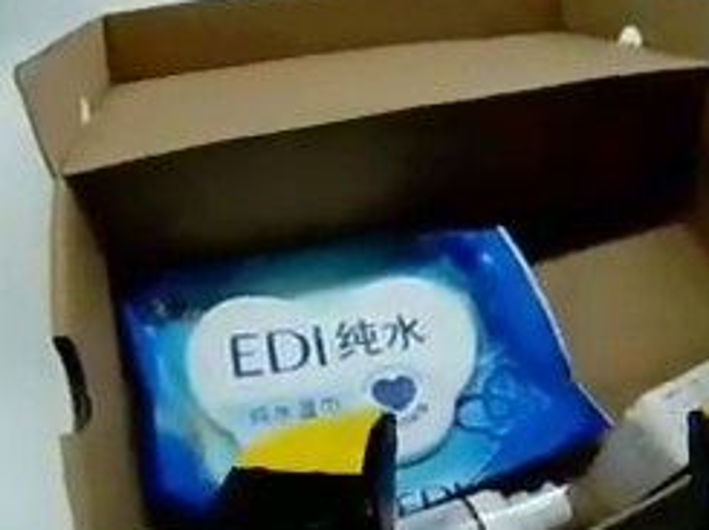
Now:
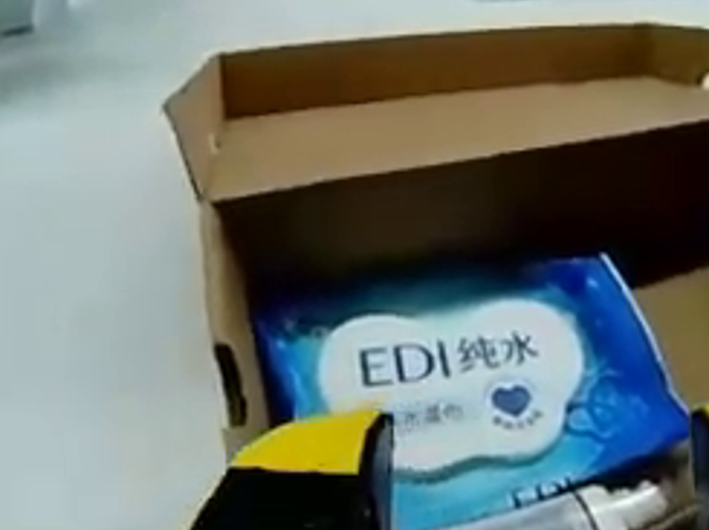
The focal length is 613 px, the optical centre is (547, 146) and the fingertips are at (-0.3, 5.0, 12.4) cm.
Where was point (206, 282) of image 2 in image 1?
[53, 265]
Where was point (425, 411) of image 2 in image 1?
[299, 405]
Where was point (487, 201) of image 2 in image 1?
[376, 169]
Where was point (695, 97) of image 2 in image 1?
[611, 51]
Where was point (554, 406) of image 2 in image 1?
[442, 400]
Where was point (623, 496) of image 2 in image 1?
[521, 501]
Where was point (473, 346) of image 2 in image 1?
[352, 330]
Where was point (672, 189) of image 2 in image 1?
[579, 153]
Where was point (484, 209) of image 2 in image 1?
[373, 179]
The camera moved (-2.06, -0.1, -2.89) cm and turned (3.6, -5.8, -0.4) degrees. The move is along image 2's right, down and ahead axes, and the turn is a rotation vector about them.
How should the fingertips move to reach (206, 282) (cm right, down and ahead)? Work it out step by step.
Match in image 1: (53, 265)
Lens distortion: too large to triangulate
Depth by eye ≈ 17.5 cm
Right of the camera ≈ -11.2 cm
Down from the camera ≈ 4.4 cm
From the fingertips = (right, down, depth) − fingertips = (-11.2, 4.4, 17.5) − (-0.3, 5.0, 12.4) = (-10.9, -0.6, 5.1) cm
Would closing now pinch that exact spot? no
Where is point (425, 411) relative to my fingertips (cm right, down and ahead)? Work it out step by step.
Match in image 1: (299, 405)
Lens distortion: too large to triangulate
Depth by eye ≈ 21.9 cm
Right of the camera ≈ -4.7 cm
Down from the camera ≈ 10.3 cm
From the fingertips = (right, down, depth) − fingertips = (-4.7, 10.3, 21.9) − (-0.3, 5.0, 12.4) = (-4.4, 5.3, 9.5) cm
Would closing now pinch that exact spot? no
